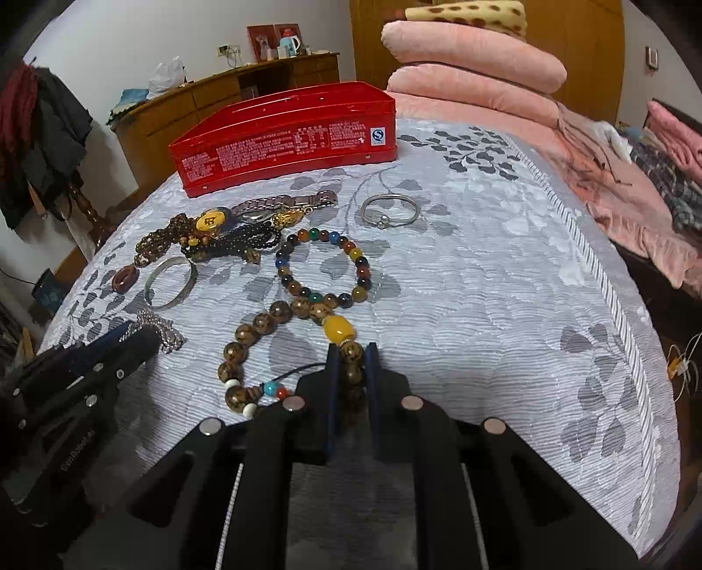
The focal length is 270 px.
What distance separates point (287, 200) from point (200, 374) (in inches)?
6.00

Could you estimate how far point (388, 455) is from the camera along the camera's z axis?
6.4 cm

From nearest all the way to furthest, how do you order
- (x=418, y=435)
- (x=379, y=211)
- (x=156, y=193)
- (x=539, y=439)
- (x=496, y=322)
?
(x=418, y=435), (x=539, y=439), (x=496, y=322), (x=379, y=211), (x=156, y=193)

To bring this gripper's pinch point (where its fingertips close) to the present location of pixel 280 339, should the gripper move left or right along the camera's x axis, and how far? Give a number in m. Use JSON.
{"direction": "left", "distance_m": 0.038}

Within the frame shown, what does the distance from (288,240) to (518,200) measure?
8.07 inches

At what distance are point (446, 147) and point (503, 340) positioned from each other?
265 mm

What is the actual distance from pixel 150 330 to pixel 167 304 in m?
0.03

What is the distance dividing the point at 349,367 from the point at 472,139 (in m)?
0.36

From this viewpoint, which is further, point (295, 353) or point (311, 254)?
point (311, 254)

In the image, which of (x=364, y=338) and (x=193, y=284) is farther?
(x=193, y=284)

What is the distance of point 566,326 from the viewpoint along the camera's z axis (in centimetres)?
12.0

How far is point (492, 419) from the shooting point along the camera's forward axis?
6.7 centimetres

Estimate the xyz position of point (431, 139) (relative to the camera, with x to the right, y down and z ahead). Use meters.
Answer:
(0.105, -0.195, 0.306)

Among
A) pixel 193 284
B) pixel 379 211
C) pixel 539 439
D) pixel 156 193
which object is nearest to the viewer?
pixel 539 439

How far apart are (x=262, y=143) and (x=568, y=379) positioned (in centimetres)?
30.2

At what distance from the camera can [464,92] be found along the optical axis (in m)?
0.66

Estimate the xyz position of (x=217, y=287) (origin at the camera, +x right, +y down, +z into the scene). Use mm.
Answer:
(-88, 0, 160)

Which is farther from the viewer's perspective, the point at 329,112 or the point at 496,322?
the point at 329,112

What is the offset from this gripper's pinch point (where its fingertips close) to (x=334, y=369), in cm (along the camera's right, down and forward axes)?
(-0.8, -0.6, -3.0)

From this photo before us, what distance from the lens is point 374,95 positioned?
306mm

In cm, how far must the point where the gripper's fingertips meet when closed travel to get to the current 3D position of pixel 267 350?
4.4

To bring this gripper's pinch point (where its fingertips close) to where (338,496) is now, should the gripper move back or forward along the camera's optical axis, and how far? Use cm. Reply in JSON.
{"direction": "back", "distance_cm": 4.7}

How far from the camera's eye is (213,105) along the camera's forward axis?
1.23 metres

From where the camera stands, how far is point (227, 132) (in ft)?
0.69

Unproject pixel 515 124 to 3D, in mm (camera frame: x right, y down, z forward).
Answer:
(496, -498, 595)

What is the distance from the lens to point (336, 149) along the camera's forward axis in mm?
244

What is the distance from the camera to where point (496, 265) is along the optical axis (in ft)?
0.51
